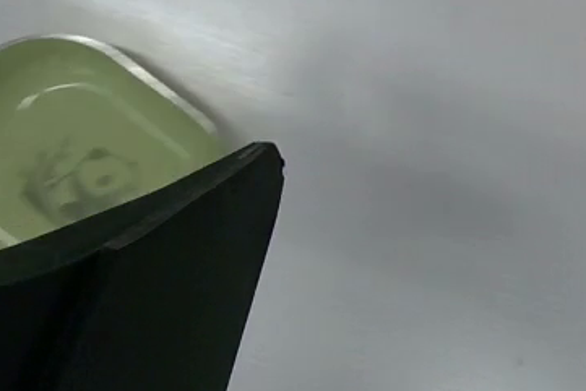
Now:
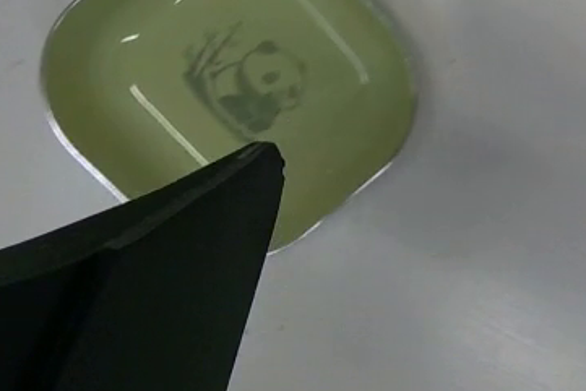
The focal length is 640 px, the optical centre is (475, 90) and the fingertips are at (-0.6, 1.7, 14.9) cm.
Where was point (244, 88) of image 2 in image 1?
[81, 194]
